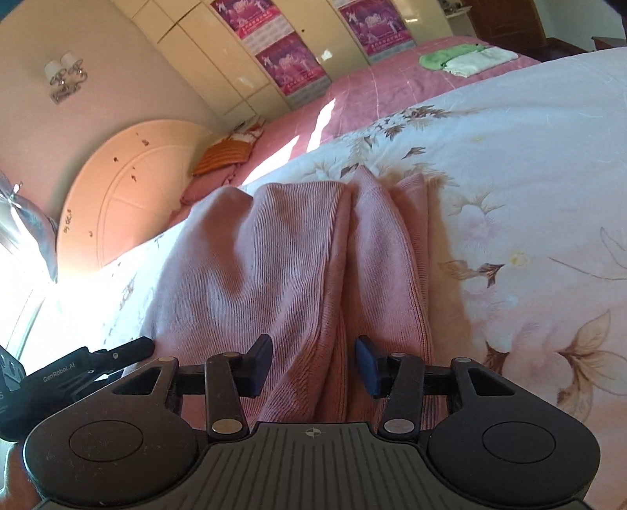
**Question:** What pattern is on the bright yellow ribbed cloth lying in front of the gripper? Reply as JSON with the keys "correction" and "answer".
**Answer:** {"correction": "The ribbed cloth is pink, not bright yellow.", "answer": "It has no printed pattern, only ribbing."}

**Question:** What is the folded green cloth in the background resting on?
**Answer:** The green cloth is on the pink bedding, next to a white cloth.

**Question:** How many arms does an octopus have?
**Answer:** Eight arms

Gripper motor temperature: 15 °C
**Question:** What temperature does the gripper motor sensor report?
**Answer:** 15 °C

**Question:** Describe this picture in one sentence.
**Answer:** A black gripper faces a pink ribbed cloth on a floral sheet, in a bedroom with a rounded headboard, pink bedding and cream cupboards behind.

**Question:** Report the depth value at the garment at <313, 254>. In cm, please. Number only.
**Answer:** 17.2

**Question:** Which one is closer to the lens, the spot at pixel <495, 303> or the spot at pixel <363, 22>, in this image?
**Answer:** spot at pixel <495, 303>

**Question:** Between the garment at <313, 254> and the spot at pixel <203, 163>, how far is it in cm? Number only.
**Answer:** 180.5

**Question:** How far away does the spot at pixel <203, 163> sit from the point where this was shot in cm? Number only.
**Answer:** 168.2

